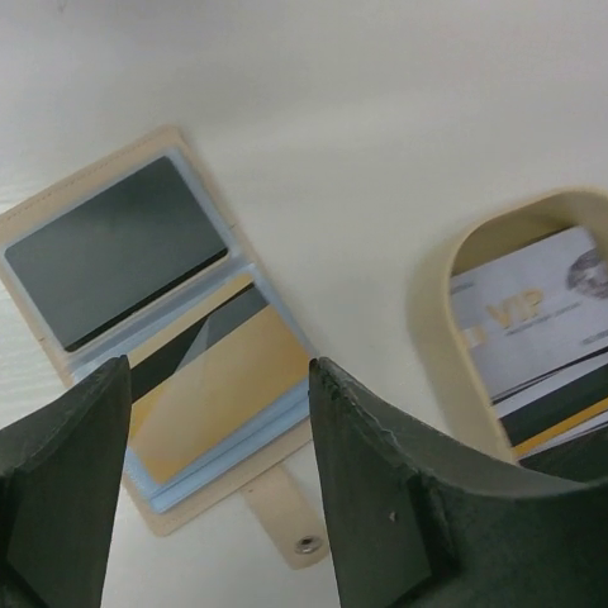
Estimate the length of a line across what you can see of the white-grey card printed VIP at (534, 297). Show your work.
Real size ≈ 5.4 cm
Edge pixels: (514, 253), (565, 364)
Size in the image = √((565 − 514)² + (364 − 253)²) = 122 px
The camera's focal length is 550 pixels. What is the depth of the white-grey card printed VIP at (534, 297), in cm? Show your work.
Depth = focal length × real size / size in the image = 550 × 5.4 / 122 = 24.3 cm
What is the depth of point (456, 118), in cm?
27.4
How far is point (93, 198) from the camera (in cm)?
24.7
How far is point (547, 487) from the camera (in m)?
0.063
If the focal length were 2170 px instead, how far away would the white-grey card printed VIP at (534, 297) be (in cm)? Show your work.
Depth = focal length × real size / size in the image = 2170 × 5.4 / 122 = 96.0 cm
